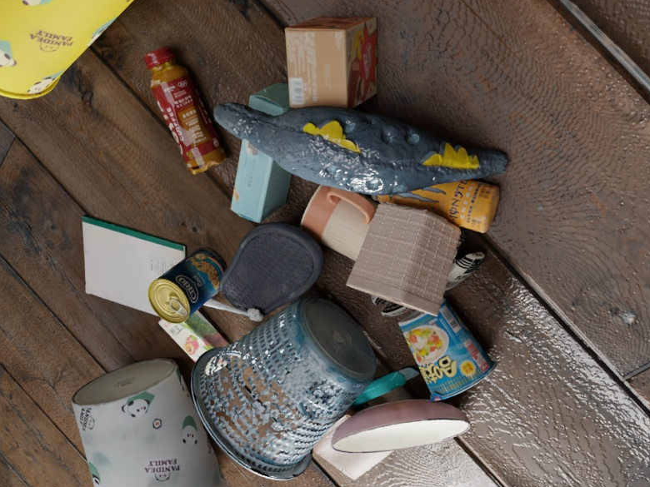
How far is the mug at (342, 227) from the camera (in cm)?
98.1
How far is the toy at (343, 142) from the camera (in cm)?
87.7
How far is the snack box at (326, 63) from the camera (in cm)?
90.8
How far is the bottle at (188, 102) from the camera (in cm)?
106.6
